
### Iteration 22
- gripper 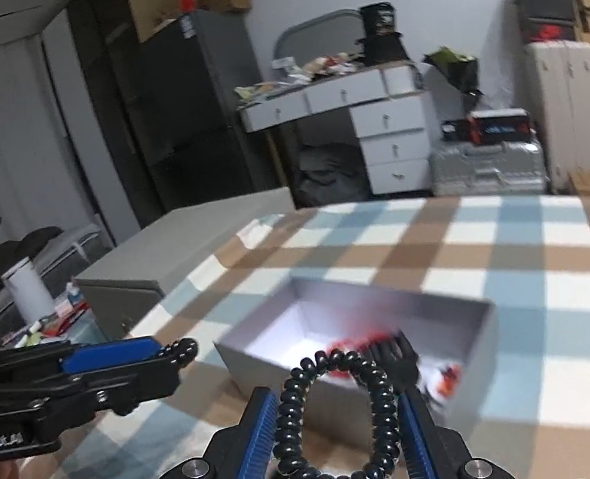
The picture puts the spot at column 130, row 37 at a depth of 2.1 m.

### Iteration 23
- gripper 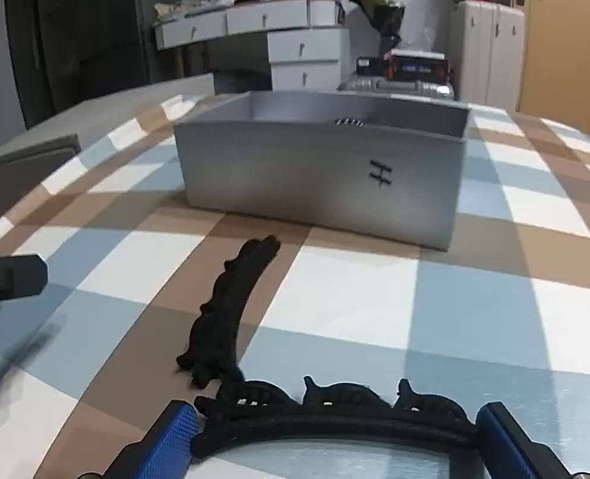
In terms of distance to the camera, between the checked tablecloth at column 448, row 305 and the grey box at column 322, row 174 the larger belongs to the grey box.
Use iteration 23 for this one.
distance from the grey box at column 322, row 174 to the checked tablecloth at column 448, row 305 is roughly 0.1 m
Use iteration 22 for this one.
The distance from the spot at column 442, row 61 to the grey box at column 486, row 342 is 1.7 m.
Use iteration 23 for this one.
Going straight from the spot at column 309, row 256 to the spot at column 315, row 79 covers 1.6 m.
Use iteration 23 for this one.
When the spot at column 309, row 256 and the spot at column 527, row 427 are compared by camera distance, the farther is the spot at column 309, row 256.
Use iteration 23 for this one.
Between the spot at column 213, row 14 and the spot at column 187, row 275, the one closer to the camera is the spot at column 187, row 275.
